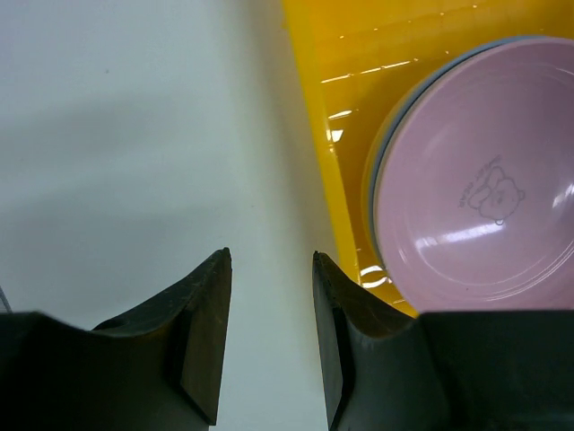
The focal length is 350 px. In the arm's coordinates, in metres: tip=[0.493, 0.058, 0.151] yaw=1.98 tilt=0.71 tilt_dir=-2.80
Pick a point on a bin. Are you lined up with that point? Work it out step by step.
Bin: pixel (332, 153)
Spot straight below the gripper: (270, 212)
Error right in the image ≈ 0.038 m
Error up in the image ≈ 0.046 m
Image right, in the arm's axes = (cos(yaw), sin(yaw)) = (cos(1.98), sin(1.98)) = (-0.398, 0.917)
Image up, in the arm's axes = (-sin(yaw), cos(yaw)) = (-0.917, -0.398)
Move = error right × image right + error up × image up = 0.038 × (-0.398, 0.917) + 0.046 × (-0.917, -0.398) = (-0.057, 0.017) m
New position = tip + move = (0.493, 0.058) + (-0.057, 0.017) = (0.436, 0.075) m
Distance to move = √((-0.057)² + 0.017²) = 0.059 m
Lined up (within 0.02 m)? 0.059 ≥ 0.02, so no
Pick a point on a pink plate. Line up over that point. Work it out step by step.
Pink plate: pixel (475, 180)
Spot straight below the gripper: (270, 212)
Error right in the image ≈ 0.134 m
Error up in the image ≈ 0.028 m
Image right, in the arm's axes = (cos(yaw), sin(yaw)) = (cos(1.98), sin(1.98)) = (-0.398, 0.917)
Image up, in the arm's axes = (-sin(yaw), cos(yaw)) = (-0.917, -0.398)
Move = error right × image right + error up × image up = 0.134 × (-0.398, 0.917) + 0.028 × (-0.917, -0.398) = (-0.079, 0.112) m
New position = tip + move = (0.493, 0.058) + (-0.079, 0.112) = (0.414, 0.170) m
Distance to move = √((-0.079)² + 0.112²) = 0.137 m
Lined up already (within 0.02 m)? 0.137 ≥ 0.02, so no
